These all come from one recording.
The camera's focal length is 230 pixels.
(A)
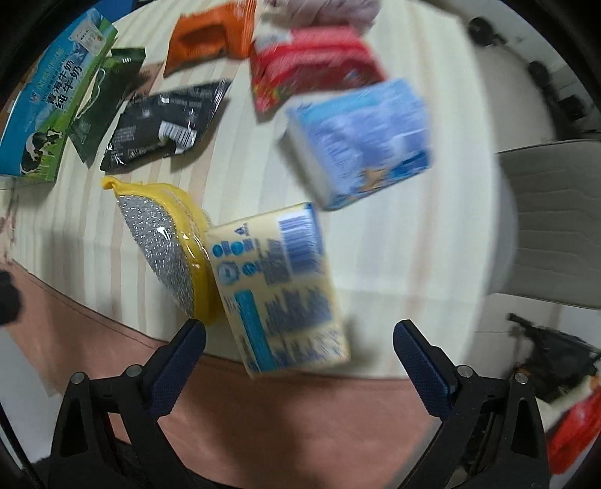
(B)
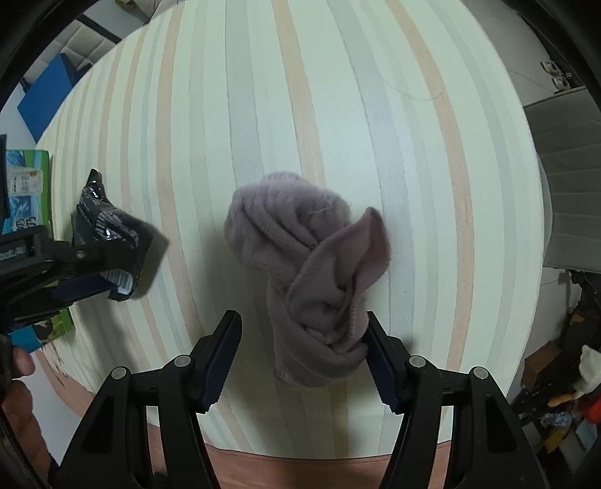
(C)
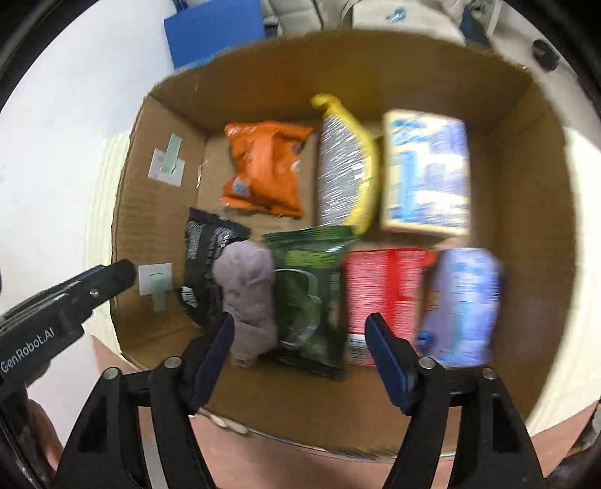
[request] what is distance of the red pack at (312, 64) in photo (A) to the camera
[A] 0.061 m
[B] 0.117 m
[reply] B
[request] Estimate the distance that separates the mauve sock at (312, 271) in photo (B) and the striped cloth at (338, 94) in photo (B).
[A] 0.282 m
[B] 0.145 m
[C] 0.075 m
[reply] C
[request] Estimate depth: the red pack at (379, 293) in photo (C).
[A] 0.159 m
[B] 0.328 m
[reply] A
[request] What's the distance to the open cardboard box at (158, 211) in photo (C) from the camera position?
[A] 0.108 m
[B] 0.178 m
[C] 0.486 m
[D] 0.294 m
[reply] B
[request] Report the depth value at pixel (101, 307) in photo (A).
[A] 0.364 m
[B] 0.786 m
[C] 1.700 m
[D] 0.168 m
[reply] D
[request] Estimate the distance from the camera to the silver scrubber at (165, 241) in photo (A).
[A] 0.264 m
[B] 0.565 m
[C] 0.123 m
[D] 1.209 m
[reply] C
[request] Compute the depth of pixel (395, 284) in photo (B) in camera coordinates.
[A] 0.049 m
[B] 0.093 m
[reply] B
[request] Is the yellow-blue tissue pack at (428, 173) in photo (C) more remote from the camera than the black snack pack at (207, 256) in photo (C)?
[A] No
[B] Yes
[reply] A
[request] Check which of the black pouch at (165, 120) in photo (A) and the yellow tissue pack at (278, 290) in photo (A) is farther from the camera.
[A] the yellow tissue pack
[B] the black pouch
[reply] B
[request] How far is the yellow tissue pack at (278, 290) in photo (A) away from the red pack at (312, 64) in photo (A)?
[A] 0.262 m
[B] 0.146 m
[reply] B
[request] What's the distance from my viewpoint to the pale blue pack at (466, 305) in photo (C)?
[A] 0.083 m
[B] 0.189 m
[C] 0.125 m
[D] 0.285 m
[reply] C
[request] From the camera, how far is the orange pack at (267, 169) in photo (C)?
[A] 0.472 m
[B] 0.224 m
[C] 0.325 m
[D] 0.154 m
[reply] D
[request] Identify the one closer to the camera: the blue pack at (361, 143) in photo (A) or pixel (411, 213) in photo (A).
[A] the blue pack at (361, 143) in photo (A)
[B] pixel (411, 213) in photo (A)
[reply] A
